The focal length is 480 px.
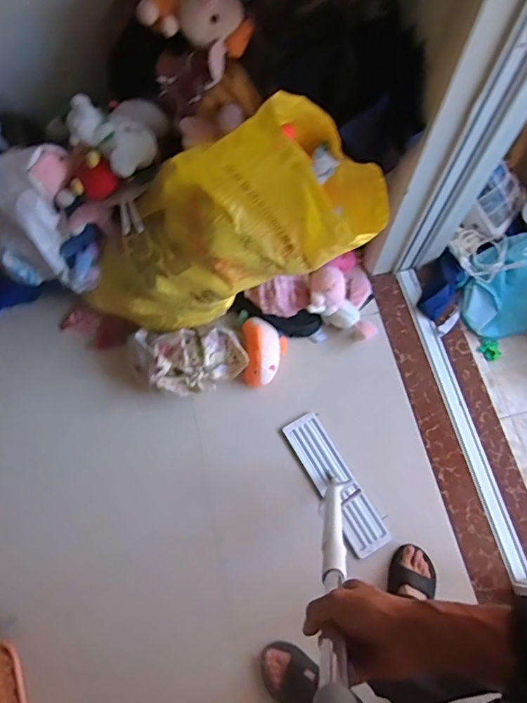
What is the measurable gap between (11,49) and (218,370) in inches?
42.00

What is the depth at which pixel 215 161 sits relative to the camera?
3.205 feet

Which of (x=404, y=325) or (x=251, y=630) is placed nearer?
(x=251, y=630)

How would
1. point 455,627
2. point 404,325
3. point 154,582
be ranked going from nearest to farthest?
point 455,627
point 154,582
point 404,325

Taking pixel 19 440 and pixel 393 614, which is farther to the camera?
pixel 19 440

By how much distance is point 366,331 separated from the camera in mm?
1480

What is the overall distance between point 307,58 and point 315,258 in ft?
1.664

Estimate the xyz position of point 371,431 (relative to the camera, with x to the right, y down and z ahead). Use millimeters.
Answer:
(331, 247, 1479)

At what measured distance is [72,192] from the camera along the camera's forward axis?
1221 mm

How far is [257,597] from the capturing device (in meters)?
1.363

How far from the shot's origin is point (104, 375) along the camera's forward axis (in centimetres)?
159.8

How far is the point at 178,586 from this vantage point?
4.616ft

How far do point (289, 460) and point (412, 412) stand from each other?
16.17 inches

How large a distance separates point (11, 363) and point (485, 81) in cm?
156.2

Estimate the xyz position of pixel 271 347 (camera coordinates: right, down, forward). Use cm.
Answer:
(2.5, -1.2, 146.7)

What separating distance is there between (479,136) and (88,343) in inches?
50.63

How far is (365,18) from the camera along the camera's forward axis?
3.385 ft

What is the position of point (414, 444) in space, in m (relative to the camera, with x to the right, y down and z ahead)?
(0.453, 0.280, 1.445)

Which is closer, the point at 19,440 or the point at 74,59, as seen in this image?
the point at 74,59

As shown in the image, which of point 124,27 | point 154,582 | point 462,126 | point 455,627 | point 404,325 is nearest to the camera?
point 455,627

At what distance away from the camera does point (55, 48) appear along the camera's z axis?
1335 mm

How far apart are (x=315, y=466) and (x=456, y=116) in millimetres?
966

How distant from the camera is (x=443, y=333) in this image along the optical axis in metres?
1.531
